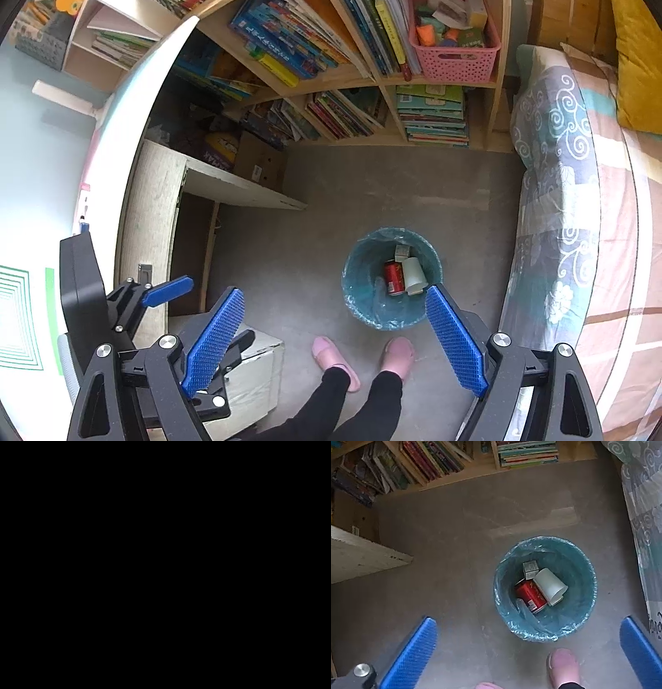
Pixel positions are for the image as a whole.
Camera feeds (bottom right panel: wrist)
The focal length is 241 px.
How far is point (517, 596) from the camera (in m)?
0.751
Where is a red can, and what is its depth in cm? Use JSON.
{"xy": [530, 595], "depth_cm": 74.0}
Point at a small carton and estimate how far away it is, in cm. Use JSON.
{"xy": [529, 569], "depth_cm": 74.0}
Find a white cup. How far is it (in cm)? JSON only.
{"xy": [551, 583], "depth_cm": 71.9}
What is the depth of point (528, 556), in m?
0.636
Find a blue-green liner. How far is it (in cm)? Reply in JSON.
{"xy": [577, 622], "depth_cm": 55.0}
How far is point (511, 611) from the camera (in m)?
0.614
